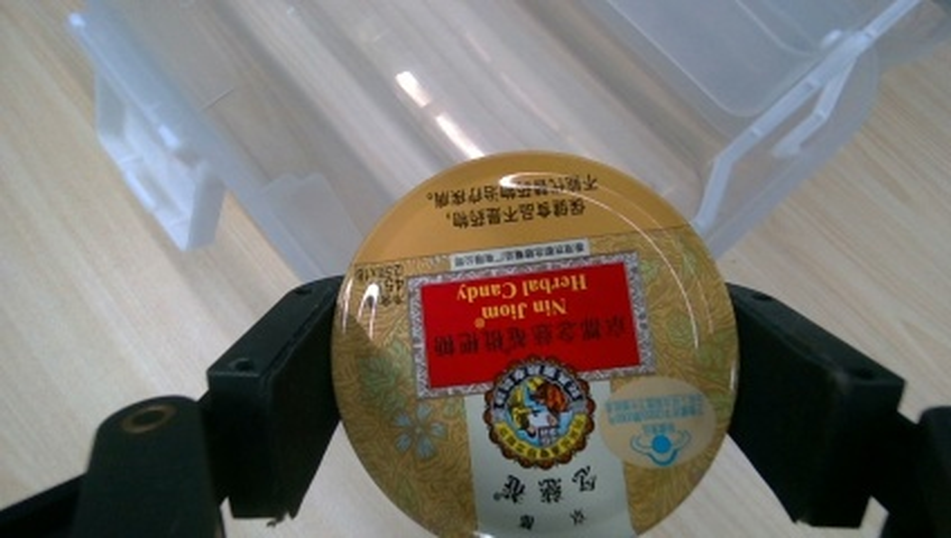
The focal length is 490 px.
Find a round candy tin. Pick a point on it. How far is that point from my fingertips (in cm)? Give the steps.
Where the fingertips would meet: pixel (513, 297), depth ≈ 11.2 cm
Round candy tin: pixel (537, 330), depth ≈ 7.7 cm
Ahead = object depth - fingertip depth = 7.7 - 11.2 = -3.5 cm
Right of the fingertips ≈ 0.1 cm
Down from the fingertips ≈ 0.3 cm
Distance = √(ahead² + right² + down²) = √((-3.5)² + 0.1² + 0.3²) = 3.5 cm
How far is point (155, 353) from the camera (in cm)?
22.8
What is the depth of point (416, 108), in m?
0.264
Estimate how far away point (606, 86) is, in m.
0.271
